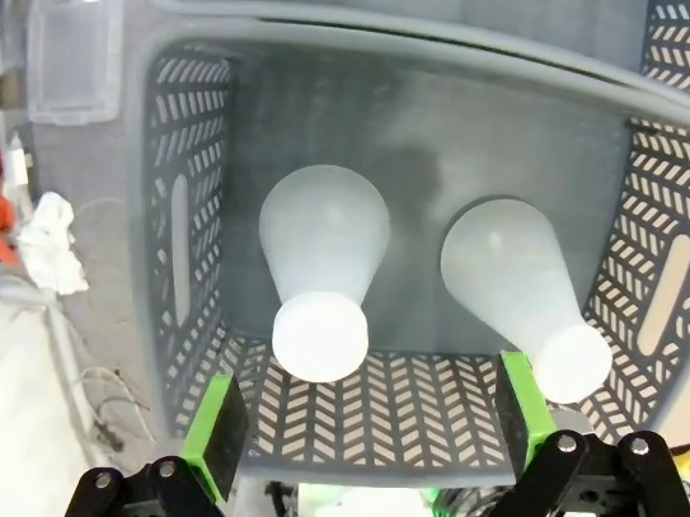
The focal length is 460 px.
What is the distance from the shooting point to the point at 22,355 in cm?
117.9

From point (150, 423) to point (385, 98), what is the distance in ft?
5.191

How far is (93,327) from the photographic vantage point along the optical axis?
53.13 inches

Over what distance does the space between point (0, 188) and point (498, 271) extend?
1.289 m

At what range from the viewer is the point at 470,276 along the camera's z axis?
10.97 inches

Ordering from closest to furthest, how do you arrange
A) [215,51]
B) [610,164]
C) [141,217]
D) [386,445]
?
[141,217] < [215,51] < [386,445] < [610,164]

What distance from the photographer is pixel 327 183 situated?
27.4cm

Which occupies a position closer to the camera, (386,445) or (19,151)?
(386,445)

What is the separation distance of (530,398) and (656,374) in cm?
20.7

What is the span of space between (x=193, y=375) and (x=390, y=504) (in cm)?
45.3

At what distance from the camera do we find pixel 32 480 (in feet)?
3.751

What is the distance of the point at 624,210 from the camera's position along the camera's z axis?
0.972 feet

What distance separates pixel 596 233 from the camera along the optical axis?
1.027ft

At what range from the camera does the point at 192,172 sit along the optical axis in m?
0.229

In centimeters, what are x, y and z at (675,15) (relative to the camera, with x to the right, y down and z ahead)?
(22.2, -15.8, 21.9)

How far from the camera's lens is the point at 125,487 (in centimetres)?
9.1

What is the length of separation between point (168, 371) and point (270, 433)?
0.239 ft

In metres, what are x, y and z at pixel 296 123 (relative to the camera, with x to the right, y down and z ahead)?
(-0.030, -0.084, 0.278)

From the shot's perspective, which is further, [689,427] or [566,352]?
[689,427]

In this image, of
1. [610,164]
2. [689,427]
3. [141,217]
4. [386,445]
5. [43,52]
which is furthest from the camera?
[43,52]

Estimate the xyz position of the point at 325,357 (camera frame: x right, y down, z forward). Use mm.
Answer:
(-7, 39, 179)

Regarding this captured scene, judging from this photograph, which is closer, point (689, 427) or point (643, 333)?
point (643, 333)

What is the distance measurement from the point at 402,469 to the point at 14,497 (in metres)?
1.463
